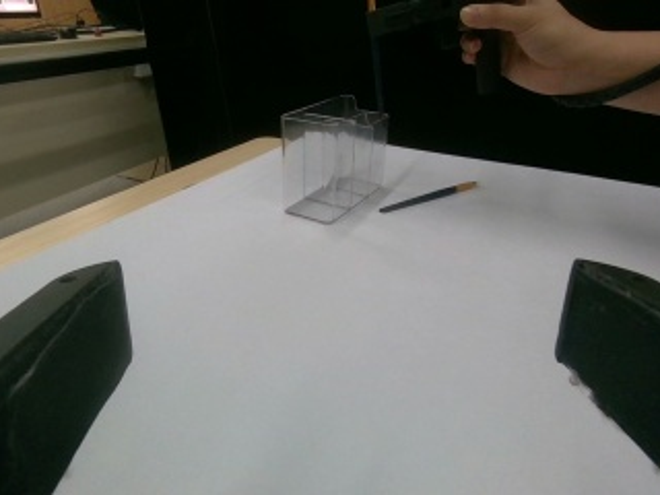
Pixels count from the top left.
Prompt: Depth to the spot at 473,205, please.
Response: The spot at 473,205 sits about 499 millimetres away.

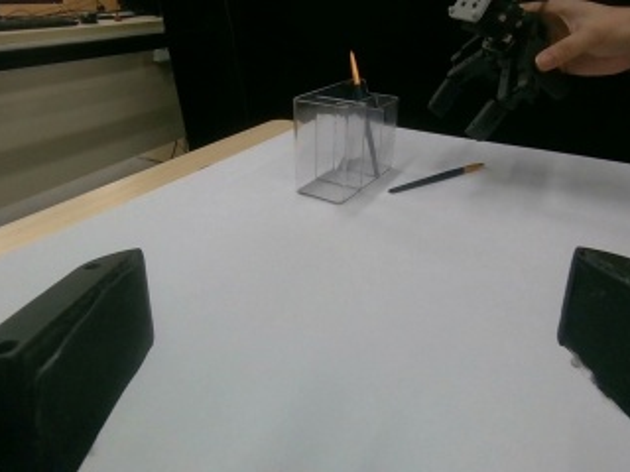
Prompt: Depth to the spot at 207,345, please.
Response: The spot at 207,345 sits about 271 millimetres away.

